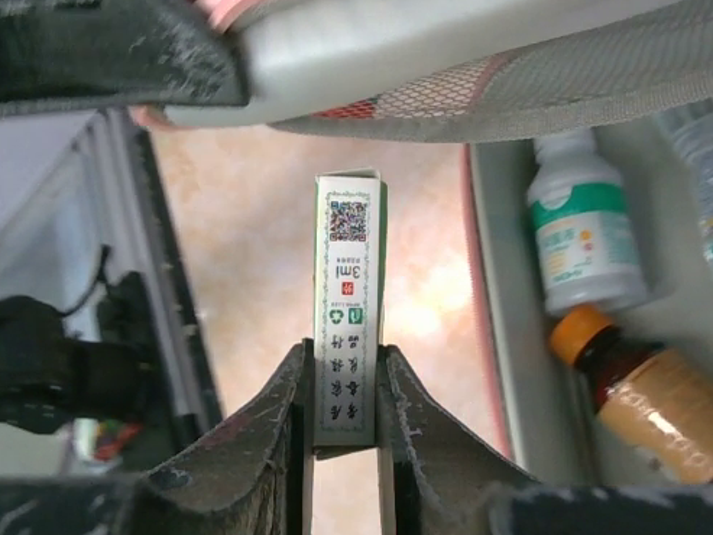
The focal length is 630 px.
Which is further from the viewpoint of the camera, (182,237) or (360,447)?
(182,237)

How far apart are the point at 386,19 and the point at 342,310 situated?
0.189 ft

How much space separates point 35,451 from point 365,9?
2.139ft

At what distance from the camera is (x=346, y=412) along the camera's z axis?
0.13 m

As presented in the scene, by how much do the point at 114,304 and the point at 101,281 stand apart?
0.149 ft

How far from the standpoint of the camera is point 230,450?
8.4 cm

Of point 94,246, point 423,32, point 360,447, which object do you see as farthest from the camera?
point 94,246

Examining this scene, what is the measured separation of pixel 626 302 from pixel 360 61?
0.22 meters

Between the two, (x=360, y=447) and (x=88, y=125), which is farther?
(x=88, y=125)

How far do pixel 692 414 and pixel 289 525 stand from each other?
211 millimetres

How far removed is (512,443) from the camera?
0.821 feet

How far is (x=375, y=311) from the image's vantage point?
13.2 centimetres

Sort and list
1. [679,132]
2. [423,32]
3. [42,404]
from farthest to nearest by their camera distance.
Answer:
[42,404] > [679,132] > [423,32]

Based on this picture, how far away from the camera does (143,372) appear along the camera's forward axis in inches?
20.53

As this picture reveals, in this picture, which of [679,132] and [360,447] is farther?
[679,132]

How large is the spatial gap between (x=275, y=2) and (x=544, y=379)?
0.22 meters

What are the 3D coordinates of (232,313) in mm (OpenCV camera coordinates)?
(-98, 36, 495)

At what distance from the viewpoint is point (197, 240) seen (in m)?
0.54

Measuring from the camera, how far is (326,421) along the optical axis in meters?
0.13

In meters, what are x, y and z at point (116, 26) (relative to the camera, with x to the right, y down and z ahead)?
(-0.049, -0.050, 0.129)

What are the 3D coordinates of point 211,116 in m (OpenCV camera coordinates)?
(-0.034, -0.035, 0.146)

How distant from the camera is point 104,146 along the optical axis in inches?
25.85

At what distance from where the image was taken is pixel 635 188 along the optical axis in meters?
0.32
